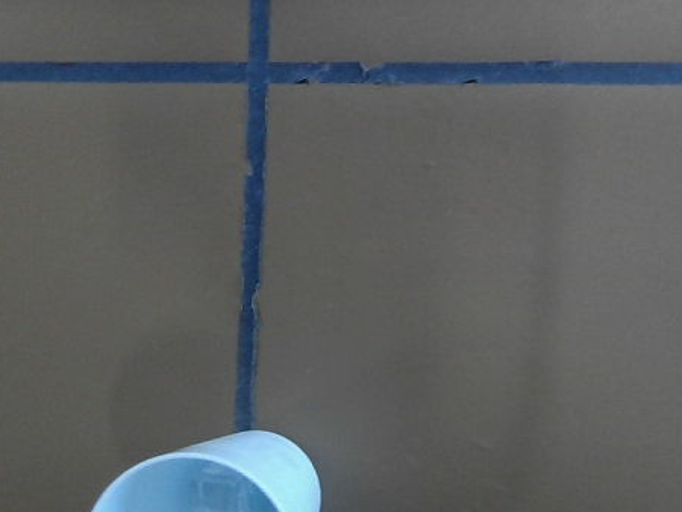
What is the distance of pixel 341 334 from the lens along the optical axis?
317 millimetres

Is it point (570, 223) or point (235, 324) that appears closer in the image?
point (570, 223)

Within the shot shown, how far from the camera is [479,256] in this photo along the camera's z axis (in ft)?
1.005

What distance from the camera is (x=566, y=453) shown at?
0.297 m

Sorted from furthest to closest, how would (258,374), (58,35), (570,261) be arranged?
(58,35) > (258,374) > (570,261)

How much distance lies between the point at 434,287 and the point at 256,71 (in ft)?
0.420

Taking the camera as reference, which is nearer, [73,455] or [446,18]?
[446,18]

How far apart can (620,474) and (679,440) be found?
0.029 m

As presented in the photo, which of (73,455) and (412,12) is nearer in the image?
(412,12)

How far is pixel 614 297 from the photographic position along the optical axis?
295 mm

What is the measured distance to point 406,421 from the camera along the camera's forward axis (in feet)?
1.019

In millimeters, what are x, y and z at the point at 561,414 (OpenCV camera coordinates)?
(96, 69, 298)

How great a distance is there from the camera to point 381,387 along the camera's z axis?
31.3cm

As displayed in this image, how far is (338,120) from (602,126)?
11.7 cm

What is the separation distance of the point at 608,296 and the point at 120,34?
0.255 meters

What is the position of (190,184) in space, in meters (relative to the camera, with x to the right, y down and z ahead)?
(-0.069, -0.033, 0.332)

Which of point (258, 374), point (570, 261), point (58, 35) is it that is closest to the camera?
point (570, 261)

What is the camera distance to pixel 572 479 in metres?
0.297

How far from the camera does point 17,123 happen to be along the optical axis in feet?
1.143

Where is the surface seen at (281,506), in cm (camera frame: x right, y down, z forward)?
(-2.0, 8.5, 23.9)

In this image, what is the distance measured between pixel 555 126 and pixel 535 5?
0.179 ft

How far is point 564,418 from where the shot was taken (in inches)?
11.73
